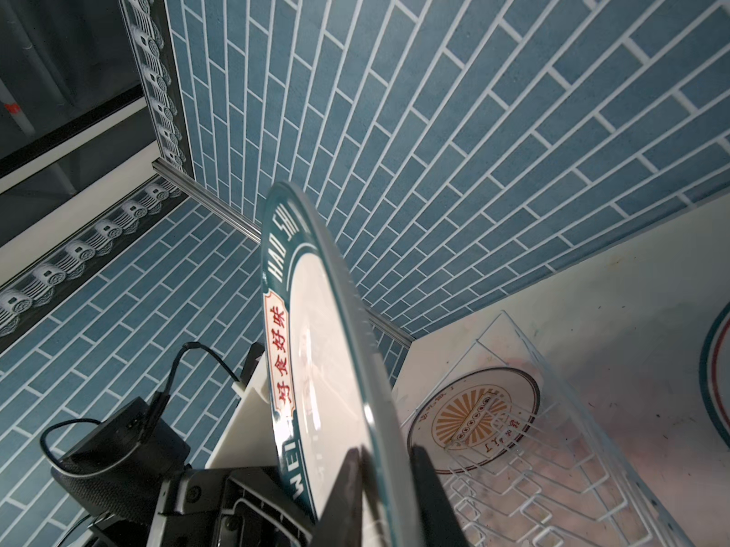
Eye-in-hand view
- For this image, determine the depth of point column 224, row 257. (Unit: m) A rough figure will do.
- about 0.96 metres
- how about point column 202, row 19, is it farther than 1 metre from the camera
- no
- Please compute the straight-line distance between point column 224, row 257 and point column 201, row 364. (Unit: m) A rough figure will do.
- about 0.30 metres
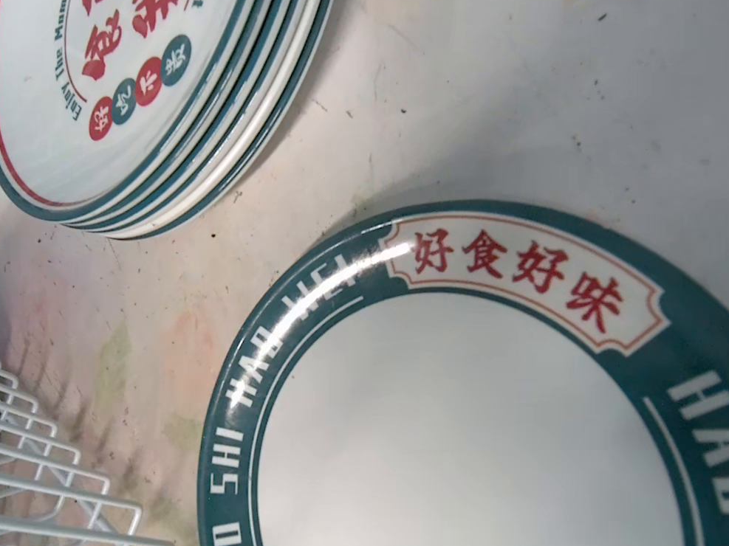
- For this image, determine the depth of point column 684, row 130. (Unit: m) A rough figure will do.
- about 0.15 metres
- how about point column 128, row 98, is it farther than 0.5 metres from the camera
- no
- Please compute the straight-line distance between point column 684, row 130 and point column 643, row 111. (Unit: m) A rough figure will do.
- about 0.01 metres
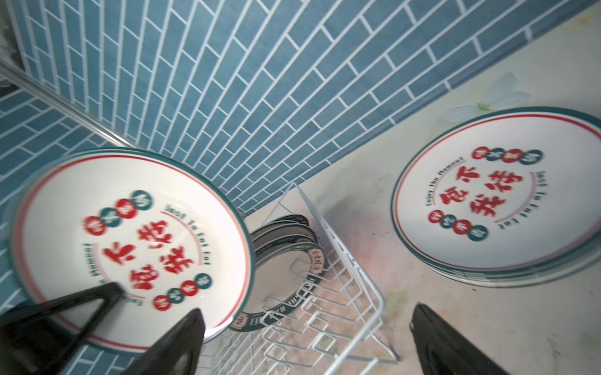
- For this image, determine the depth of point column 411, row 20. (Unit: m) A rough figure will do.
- about 0.38 metres
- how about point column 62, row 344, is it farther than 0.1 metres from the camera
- yes
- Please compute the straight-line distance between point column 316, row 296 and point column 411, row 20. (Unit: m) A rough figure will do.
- about 0.50 metres
